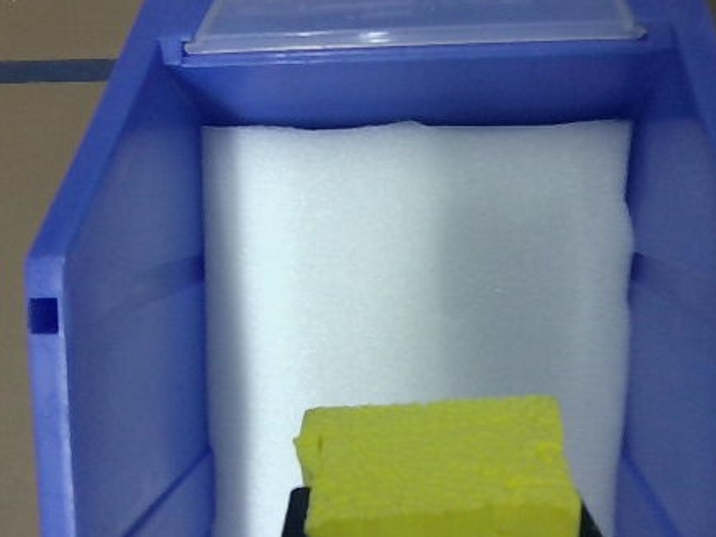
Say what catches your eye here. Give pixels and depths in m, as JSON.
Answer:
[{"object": "block", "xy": [439, 518], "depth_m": 0.135}, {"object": "white foam liner", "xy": [418, 326], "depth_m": 0.311}]

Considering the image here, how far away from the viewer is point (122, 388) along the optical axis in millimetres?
251

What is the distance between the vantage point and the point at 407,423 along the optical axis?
0.154 metres

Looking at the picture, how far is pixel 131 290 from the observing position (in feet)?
0.835

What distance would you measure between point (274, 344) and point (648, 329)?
14.7cm

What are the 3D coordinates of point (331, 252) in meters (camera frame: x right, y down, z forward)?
(-0.011, -0.006, 0.311)

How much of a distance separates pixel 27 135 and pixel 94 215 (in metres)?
0.152

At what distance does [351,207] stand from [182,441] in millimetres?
114

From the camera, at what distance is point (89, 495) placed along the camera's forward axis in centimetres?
23.3

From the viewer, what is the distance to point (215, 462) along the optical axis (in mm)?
328

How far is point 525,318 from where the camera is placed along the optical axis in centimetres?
30.5

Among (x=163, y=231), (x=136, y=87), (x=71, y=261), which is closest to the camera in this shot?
(x=71, y=261)

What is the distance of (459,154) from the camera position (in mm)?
299

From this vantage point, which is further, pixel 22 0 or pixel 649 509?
pixel 22 0

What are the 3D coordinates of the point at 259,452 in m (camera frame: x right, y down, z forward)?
(-0.042, 0.078, 0.325)

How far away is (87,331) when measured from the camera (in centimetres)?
22.7

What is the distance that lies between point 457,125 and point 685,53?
9.2cm

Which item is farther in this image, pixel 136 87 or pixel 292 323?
pixel 292 323
